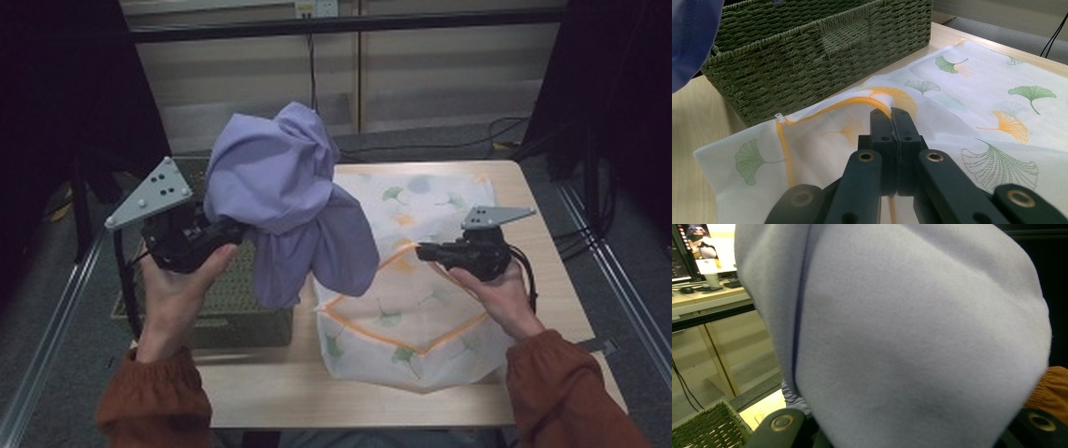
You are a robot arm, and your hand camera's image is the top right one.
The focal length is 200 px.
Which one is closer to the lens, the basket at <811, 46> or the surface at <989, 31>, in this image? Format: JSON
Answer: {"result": "basket at <811, 46>"}
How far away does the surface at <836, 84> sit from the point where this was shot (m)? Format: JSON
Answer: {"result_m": 0.345}
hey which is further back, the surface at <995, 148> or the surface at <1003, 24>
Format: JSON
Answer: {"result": "surface at <1003, 24>"}
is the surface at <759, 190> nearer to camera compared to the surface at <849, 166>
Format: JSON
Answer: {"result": false}
